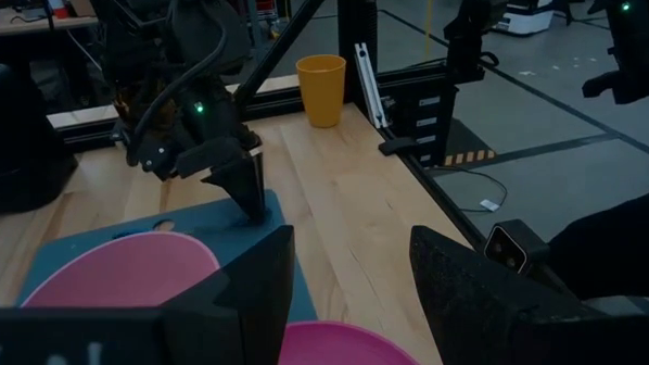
The front-to-back separation from the spot at pixel (x=332, y=264) back to the orange cup seen at (x=322, y=88) is 186 millimeters.
The spot at pixel (x=609, y=111) sits 2417 millimeters from the camera.
The spot at pixel (x=587, y=204) lies at roughly 1699 millimeters from the camera.
The camera is separated from the spot at pixel (x=268, y=151) by 561 millimeters.
In camera coordinates, the spot at pixel (x=196, y=84) has a depth of 358 millimeters.
Comparing the spot at pixel (x=366, y=136) with the spot at pixel (x=229, y=51), the nearer to the camera is the spot at pixel (x=229, y=51).
